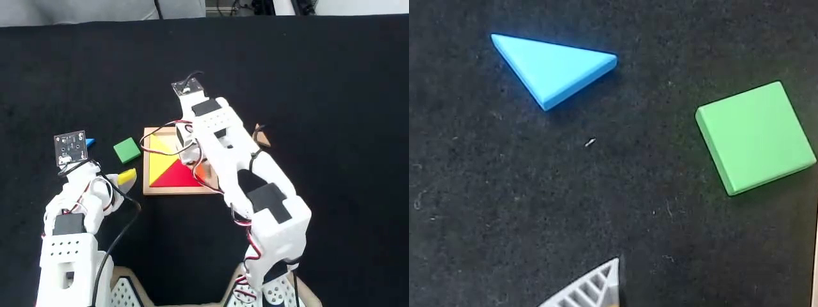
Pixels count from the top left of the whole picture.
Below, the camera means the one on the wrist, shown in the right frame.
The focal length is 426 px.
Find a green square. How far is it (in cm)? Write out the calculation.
Position in the image: (755, 136)
Edge pixels: (710, 155), (797, 119)
Size in pixels = sqrt((797 - 710)^2 + (155 - 119)^2) = 94 px
Real size ≈ 3.6 cm
Distance from the camera = focal length * real size / size in pixels = 426 * 3.6 / 94 = 16.3 cm
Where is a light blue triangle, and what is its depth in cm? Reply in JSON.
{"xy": [555, 64], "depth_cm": 16.2}
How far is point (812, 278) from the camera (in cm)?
15.8
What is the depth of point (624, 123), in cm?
16.5
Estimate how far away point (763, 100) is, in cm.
16.4
